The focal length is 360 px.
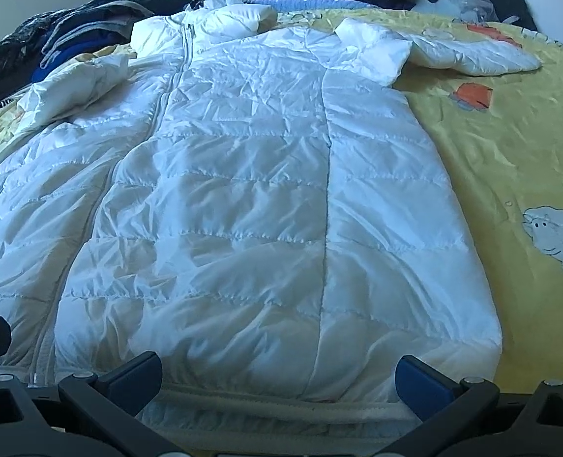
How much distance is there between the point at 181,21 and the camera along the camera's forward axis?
1.796ft

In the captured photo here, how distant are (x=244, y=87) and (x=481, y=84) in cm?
30.3

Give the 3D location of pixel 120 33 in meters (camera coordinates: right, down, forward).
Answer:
(-0.375, -0.474, 0.721)

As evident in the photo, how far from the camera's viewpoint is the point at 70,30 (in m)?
0.705

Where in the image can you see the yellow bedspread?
(558, 147)

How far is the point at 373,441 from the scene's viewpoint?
0.445 ft

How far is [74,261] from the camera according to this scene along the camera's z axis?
8.52 inches

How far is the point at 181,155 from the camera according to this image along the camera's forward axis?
276mm

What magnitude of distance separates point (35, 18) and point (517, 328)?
4.785 feet

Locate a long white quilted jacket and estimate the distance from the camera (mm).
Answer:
[249, 215], 231 mm

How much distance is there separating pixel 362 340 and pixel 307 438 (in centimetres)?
5.2

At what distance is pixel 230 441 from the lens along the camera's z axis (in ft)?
0.470

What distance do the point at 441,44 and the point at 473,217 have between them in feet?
1.067

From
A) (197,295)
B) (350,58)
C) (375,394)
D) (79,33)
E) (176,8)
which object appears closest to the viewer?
(375,394)

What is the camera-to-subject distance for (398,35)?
384 mm

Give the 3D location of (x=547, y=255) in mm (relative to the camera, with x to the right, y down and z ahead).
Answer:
(186, 14, 207)

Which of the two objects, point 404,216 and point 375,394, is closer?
point 375,394

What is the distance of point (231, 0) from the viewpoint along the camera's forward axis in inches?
33.57

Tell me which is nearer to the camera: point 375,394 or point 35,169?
point 375,394
